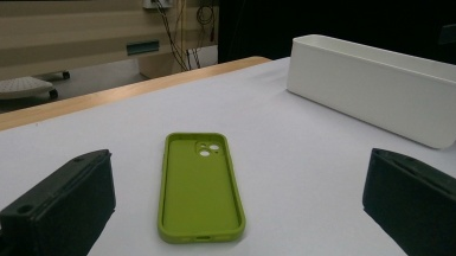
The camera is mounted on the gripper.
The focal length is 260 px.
Q: relative to the case near (x=200, y=185), is the bin near (x=376, y=97) left or right in the picture? Return JSON.
A: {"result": "right"}
Q: I'm curious, is the case near (x=200, y=185) wider than 0.2 metres? Return JSON.
A: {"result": false}
Q: Does the case near (x=200, y=185) need to move down or up in the image so that it reaches the bin near (x=376, y=97)? Return JSON.
A: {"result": "up"}
